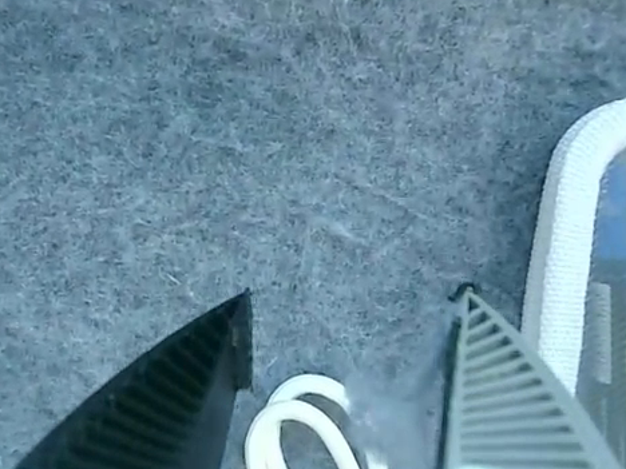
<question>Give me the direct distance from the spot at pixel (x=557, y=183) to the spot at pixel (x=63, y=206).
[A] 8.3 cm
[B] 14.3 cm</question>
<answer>[B]</answer>
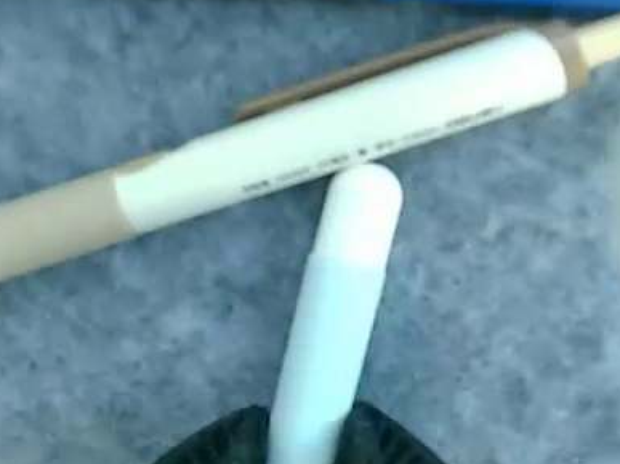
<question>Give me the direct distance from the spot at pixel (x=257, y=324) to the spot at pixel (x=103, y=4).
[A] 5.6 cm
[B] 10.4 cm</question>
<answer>[A]</answer>
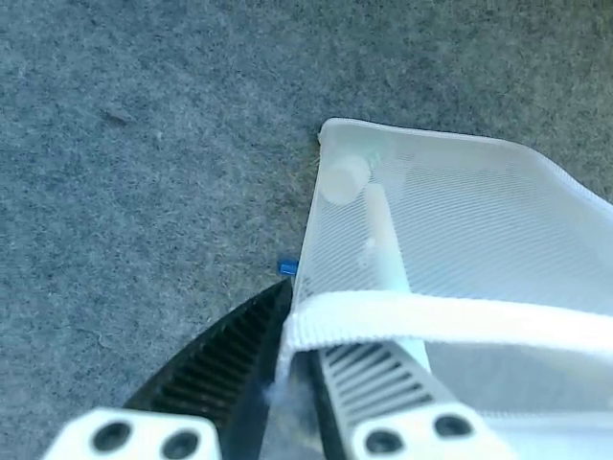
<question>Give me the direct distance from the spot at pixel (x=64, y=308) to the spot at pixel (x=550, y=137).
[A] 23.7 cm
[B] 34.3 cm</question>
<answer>[B]</answer>
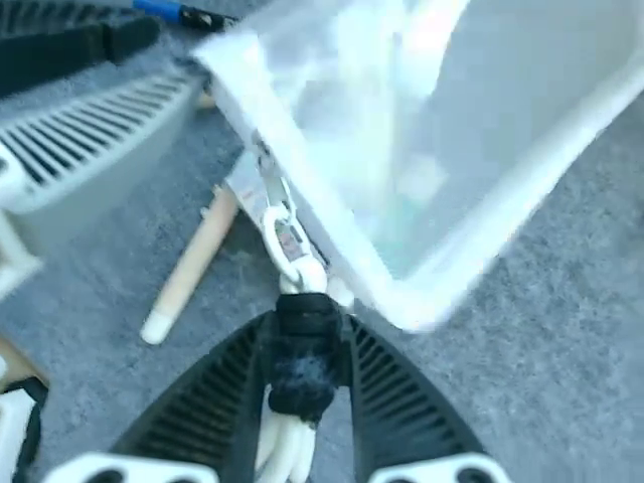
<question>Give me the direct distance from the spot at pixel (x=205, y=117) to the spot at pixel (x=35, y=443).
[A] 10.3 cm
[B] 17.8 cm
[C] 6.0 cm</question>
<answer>[B]</answer>
